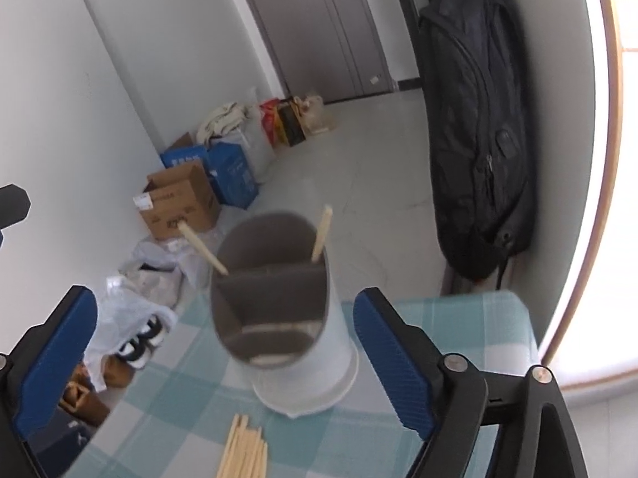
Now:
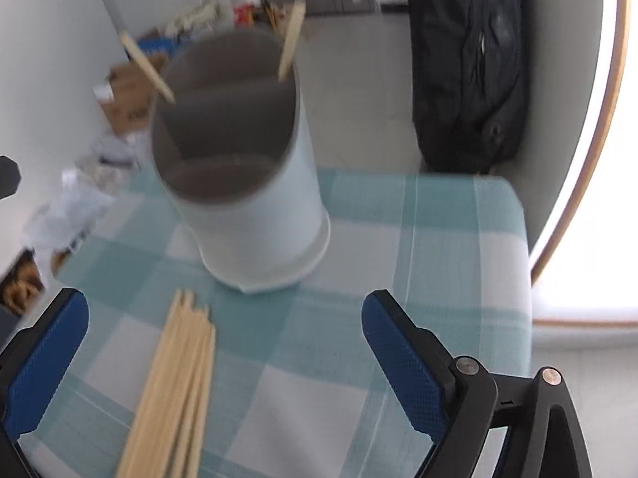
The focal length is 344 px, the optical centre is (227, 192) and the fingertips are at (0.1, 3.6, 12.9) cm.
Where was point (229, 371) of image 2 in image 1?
[279, 476]
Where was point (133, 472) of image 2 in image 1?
out of view
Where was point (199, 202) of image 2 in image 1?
[254, 363]
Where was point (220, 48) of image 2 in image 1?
[262, 228]
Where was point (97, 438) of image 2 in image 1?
out of view
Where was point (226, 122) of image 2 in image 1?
[272, 294]
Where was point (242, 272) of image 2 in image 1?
[288, 402]
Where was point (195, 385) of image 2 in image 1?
out of view
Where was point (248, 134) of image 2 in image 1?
[290, 307]
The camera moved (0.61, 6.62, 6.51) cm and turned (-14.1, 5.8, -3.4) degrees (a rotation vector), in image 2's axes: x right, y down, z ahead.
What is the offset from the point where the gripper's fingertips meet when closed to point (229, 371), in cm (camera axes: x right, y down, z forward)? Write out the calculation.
Same point in image 1: (279, 476)
Lens distortion: too large to triangulate
Estimated depth: about 22.2 cm
Right of the camera: about 0.1 cm
Down from the camera: about 12.8 cm
Offset = (right, down, depth) - fingertips = (0.1, 12.8, 22.2) - (0.1, 3.6, 12.9) = (0.0, 9.2, 9.3) cm
Between the fingers? no
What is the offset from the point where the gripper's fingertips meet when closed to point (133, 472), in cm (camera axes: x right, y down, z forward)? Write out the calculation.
Same point in image 1: out of view, so can't triangulate
Estimated depth: about 17.0 cm
Right of the camera: about -6.4 cm
Down from the camera: about 19.1 cm
Offset = (right, down, depth) - fingertips = (-6.4, 19.1, 17.0) - (0.1, 3.6, 12.9) = (-6.5, 15.5, 4.1) cm
Between the fingers? no
